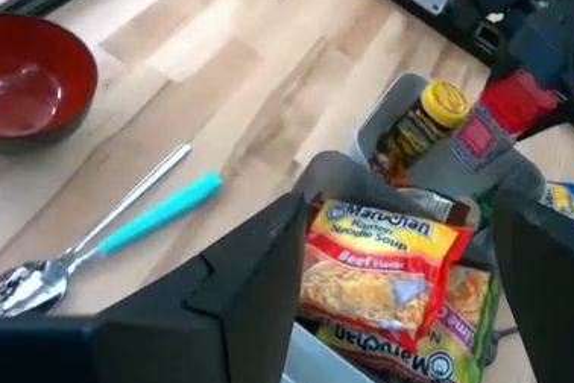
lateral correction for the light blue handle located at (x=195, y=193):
left
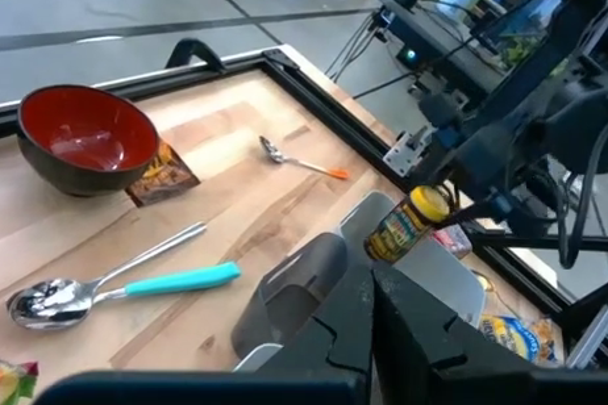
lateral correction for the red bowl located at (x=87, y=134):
left
